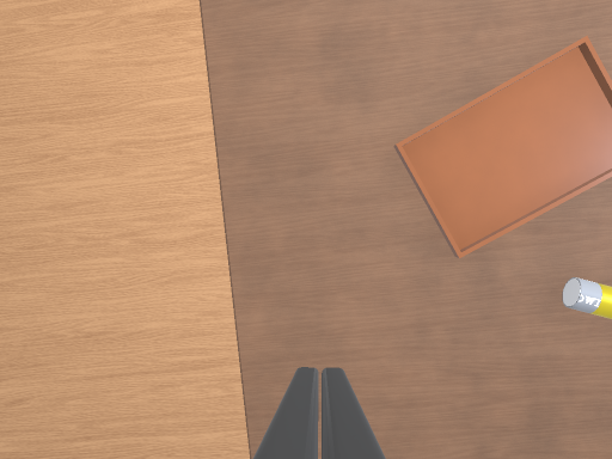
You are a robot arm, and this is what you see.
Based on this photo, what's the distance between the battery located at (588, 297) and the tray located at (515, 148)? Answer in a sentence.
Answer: As the crow flies, the battery located at (588, 297) to the tray located at (515, 148) is 13.3cm.
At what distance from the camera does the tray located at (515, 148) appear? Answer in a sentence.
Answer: Relative to the camera, the tray located at (515, 148) sits at a depth of 36.9cm.
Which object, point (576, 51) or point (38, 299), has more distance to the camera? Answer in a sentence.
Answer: Measured from the camera, the farther of point (576, 51) and point (38, 299) is point (38, 299).
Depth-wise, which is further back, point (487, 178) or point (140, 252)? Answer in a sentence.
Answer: Between point (487, 178) and point (140, 252), the object deeper in the scene is point (140, 252).
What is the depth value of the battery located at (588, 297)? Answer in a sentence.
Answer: Measured from the camera, the battery located at (588, 297) is 34.9cm away.
